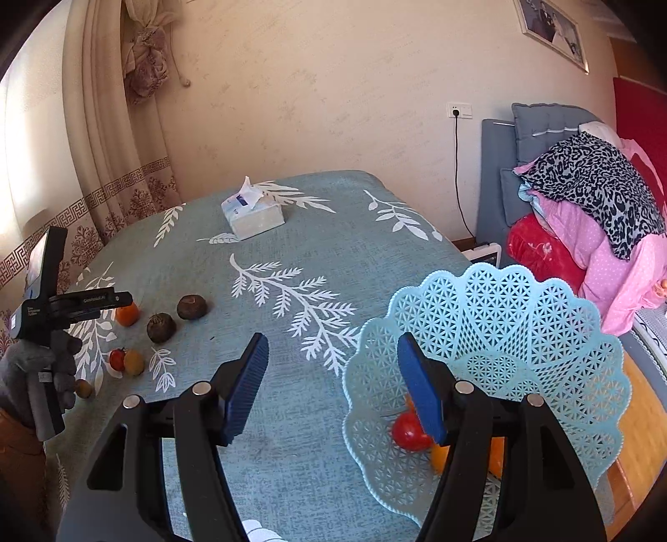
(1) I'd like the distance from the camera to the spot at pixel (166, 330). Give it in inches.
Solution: 10.1 in
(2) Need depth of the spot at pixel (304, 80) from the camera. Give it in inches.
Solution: 36.8 in
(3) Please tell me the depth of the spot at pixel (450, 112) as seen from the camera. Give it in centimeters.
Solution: 108.8 cm
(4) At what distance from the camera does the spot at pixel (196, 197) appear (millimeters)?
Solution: 1150 mm
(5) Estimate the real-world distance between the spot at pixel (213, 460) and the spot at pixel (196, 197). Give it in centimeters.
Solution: 135.6 cm
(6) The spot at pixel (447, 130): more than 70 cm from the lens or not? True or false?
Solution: true
